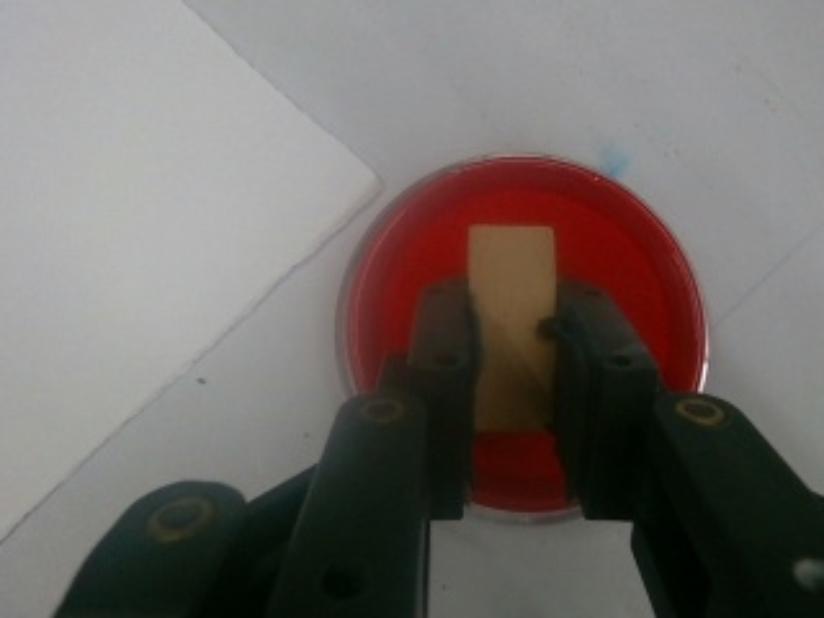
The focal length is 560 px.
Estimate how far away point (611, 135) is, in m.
0.143
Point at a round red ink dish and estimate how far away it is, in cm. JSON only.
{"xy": [513, 189], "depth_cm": 12.5}
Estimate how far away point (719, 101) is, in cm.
14.7
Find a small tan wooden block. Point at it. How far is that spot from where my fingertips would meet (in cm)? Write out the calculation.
Where the fingertips would meet: pixel (506, 341), depth ≈ 11.2 cm
Small tan wooden block: pixel (511, 251), depth ≈ 9.4 cm
Forward = object depth − fingertip depth = 9.4 − 11.2 = -1.8 cm
Right of the fingertips ≈ -0.1 cm
Down from the fingertips ≈ -1.6 cm
Distance = √(forward² + right² + down²) = √((-1.8)² + (-0.1)² + (-1.6)²) = 2.4 cm
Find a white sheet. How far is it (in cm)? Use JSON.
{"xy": [135, 186], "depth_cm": 13.4}
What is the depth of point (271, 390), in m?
0.126
